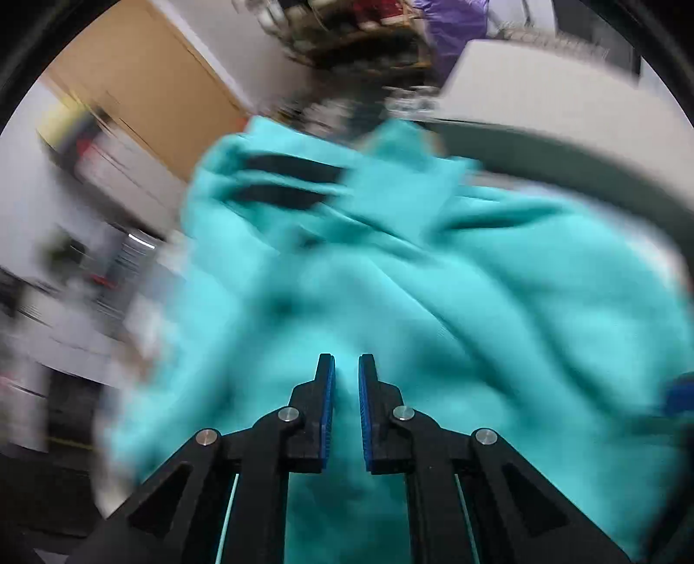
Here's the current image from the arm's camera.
The estimated depth of pixel (536,290) from the camera is 12.2 centimeters.
Looking at pixel (353,308) and pixel (221,133), the one further back is pixel (221,133).
Between pixel (158,232) and pixel (514,229), the more distant from the lens is pixel (158,232).
From the viewpoint of this photo, pixel (558,254) is 11.8 centimeters away.
A straight line from pixel (353,308) to pixel (221,133) would be 197.2 centimeters long.
The z-distance from the camera to pixel (477,246) is 14.3 centimeters.
